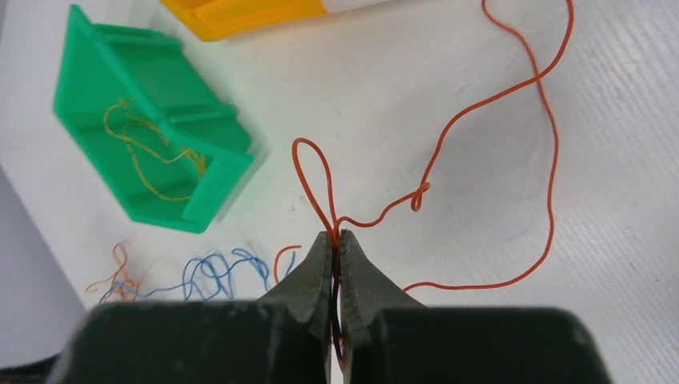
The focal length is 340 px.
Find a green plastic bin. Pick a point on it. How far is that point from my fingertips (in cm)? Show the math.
Where the fingertips would meet: at (332, 232), depth ≈ 14.9 cm
Green plastic bin: at (123, 64), depth ≈ 26.7 cm
Forward = object depth − fingertip depth = 26.7 − 14.9 = 11.8 cm
Right of the fingertips ≈ -16.4 cm
Down from the fingertips ≈ -11.7 cm
Straight-line distance = √(forward² + right² + down²) = √(11.8² + (-16.4)² + (-11.7)²) = 23.3 cm
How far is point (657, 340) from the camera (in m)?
0.204
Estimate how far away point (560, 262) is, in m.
0.219
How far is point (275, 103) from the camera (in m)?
0.299
